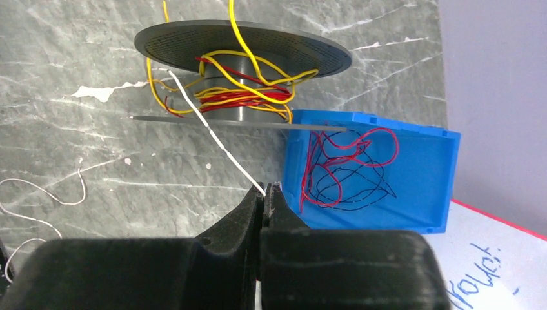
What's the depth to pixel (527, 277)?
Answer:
0.436 m
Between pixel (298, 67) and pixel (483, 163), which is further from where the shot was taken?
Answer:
Pixel (483, 163)
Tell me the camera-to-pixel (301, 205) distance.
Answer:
0.363 m
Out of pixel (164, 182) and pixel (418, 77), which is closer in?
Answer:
Pixel (164, 182)
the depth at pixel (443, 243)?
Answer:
0.505 m
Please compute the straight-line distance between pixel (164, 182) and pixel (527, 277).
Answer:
0.563 m
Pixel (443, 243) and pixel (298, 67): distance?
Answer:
0.440 m
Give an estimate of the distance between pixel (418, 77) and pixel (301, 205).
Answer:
0.344 m
